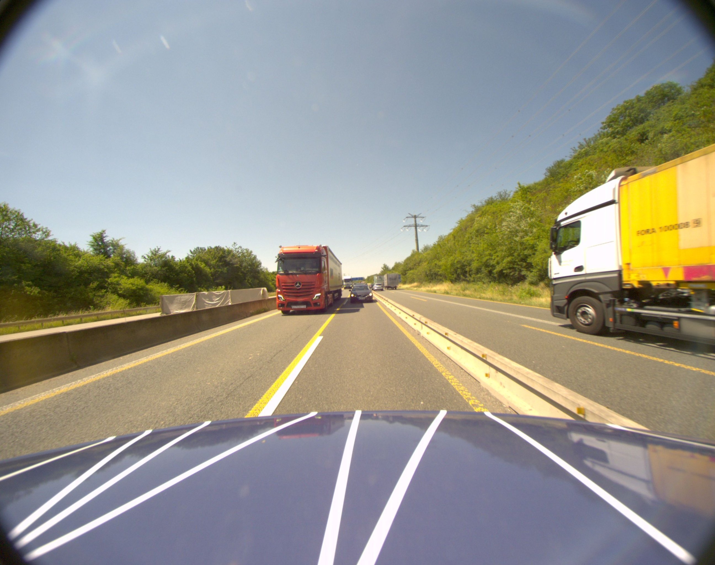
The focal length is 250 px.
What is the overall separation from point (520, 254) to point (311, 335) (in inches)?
714

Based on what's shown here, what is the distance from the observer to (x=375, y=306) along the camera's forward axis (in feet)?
58.3

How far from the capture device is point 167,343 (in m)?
7.68

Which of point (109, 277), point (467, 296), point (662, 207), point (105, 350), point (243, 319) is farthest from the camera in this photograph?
point (109, 277)

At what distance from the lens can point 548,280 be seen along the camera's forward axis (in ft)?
57.2

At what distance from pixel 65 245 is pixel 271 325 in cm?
3707

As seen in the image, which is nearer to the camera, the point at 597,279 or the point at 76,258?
the point at 597,279

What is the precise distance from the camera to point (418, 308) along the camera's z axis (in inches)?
606

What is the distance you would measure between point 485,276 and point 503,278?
2.80 meters

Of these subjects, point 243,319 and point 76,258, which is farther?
point 76,258

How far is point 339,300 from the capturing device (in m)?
24.9

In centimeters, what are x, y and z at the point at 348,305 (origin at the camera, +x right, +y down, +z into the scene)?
(-80, 152, 1876)

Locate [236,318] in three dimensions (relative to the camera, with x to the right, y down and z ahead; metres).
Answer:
(-5.94, 1.60, 12.20)

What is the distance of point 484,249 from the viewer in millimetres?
25935

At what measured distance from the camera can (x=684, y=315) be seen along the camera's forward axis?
4392 mm

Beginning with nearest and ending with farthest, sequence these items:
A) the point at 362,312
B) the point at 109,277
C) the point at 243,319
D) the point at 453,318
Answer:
the point at 453,318 → the point at 243,319 → the point at 362,312 → the point at 109,277

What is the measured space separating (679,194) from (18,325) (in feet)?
107

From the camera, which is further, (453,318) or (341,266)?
(341,266)

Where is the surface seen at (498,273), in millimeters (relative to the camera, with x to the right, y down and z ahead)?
(12792, -1046, 22935)

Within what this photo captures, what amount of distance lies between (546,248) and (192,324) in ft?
62.7

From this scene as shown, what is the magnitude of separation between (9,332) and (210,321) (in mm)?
19453

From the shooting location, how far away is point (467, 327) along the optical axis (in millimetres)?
8800

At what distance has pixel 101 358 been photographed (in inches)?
228
